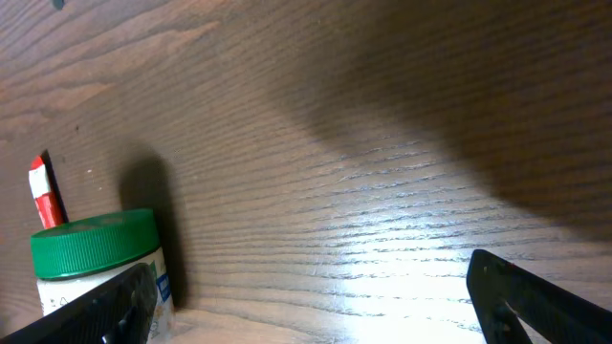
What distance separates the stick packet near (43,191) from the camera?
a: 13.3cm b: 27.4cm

b

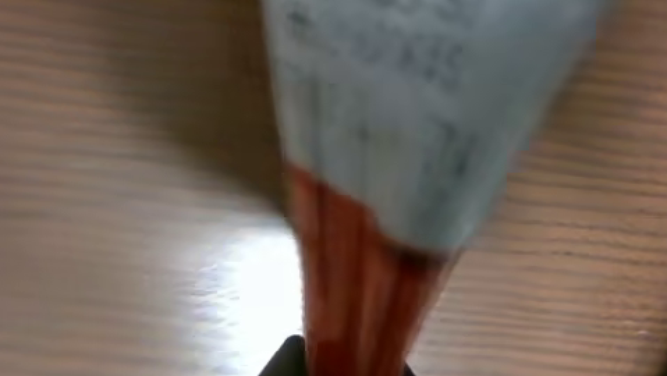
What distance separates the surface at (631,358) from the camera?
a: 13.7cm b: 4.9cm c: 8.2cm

a

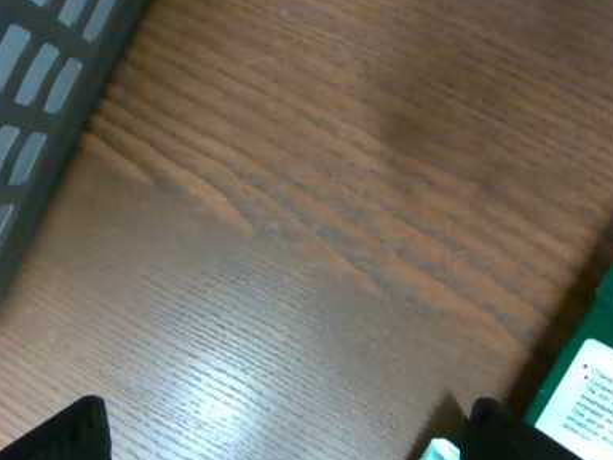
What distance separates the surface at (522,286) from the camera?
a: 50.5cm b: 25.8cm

b

